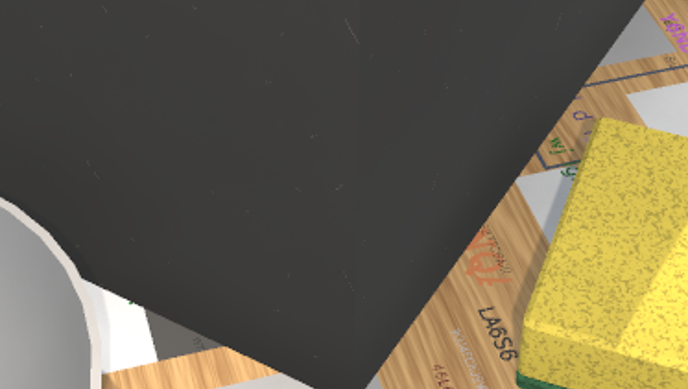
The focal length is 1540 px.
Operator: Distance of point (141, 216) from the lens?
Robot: 19.7 inches.
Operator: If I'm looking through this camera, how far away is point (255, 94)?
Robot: 17.1 inches.
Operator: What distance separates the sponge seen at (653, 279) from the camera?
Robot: 19.7 inches.
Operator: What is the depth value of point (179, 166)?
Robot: 18.6 inches.
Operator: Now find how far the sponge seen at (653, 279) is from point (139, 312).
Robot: 6.9 inches.
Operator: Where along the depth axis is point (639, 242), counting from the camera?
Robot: 20.2 inches.
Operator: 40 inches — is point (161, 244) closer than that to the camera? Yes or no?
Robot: Yes.
